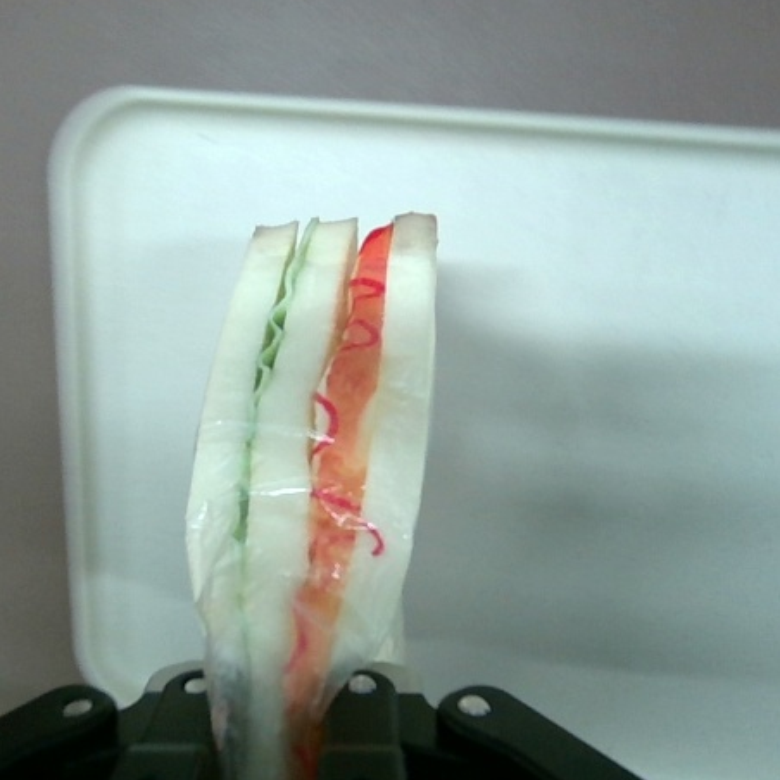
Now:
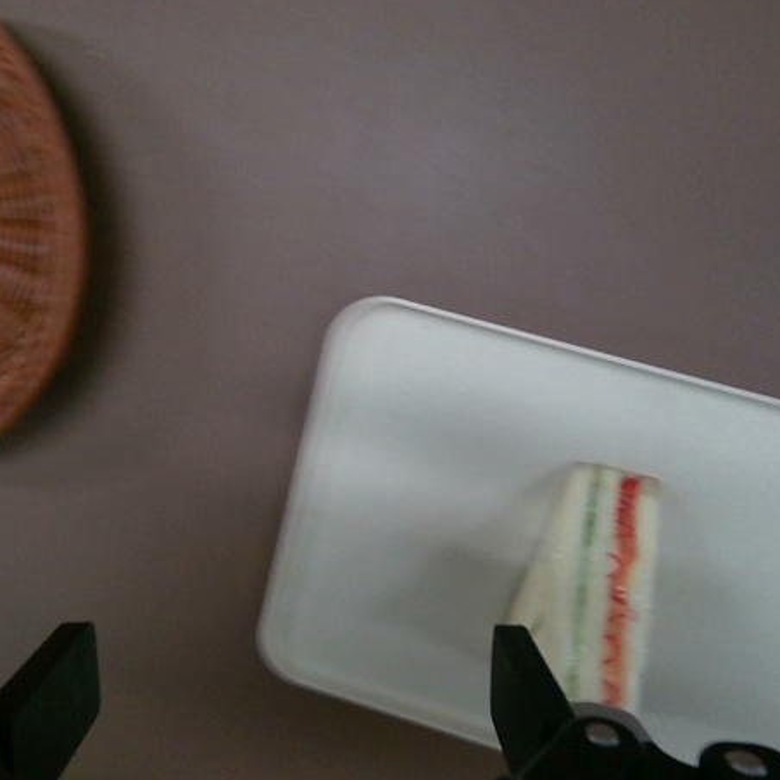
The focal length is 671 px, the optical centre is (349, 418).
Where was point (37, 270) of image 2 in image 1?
out of view
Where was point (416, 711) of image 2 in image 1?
hidden
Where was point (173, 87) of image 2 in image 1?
out of view
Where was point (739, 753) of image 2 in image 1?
on the gripper
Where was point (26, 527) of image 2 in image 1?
out of view
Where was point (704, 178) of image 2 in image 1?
out of view
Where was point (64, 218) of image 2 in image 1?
out of view
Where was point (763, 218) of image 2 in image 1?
out of view
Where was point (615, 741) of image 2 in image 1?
on the gripper
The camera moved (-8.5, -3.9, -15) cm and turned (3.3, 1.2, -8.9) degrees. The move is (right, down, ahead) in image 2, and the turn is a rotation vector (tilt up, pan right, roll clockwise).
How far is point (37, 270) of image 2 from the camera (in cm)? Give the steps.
Same point in image 1: out of view, so can't triangulate
Estimated depth ≈ 41.5 cm
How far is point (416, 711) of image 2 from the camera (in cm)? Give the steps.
Same point in image 1: hidden, so can't triangulate
Estimated depth ≈ 44.9 cm
